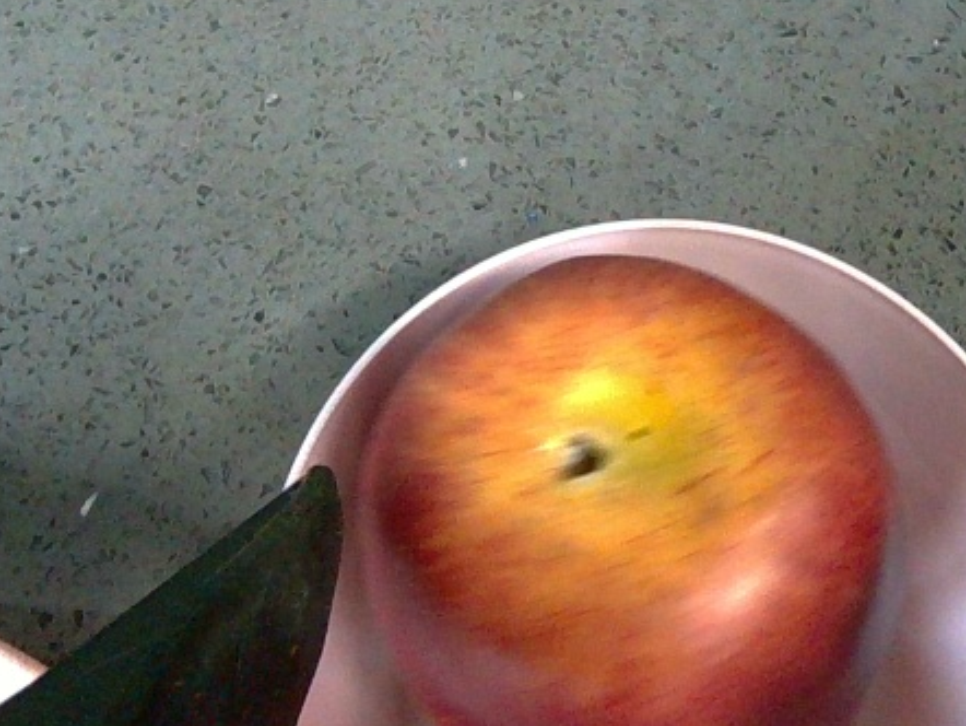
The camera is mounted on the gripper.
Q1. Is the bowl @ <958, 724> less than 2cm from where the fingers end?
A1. No

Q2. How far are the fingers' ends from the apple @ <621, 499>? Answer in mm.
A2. I'd put it at 10mm.

